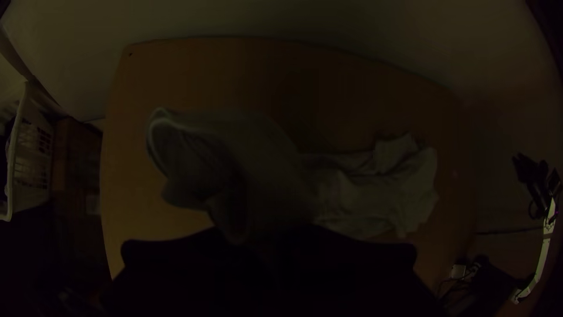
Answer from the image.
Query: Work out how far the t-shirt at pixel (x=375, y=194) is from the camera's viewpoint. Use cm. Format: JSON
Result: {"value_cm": 34.9}
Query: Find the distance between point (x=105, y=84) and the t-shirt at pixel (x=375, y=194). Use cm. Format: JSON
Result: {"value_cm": 74.4}
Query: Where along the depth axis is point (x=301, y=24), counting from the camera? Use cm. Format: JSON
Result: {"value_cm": 36.3}
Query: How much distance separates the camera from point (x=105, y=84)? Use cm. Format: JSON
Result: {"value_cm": 41.4}
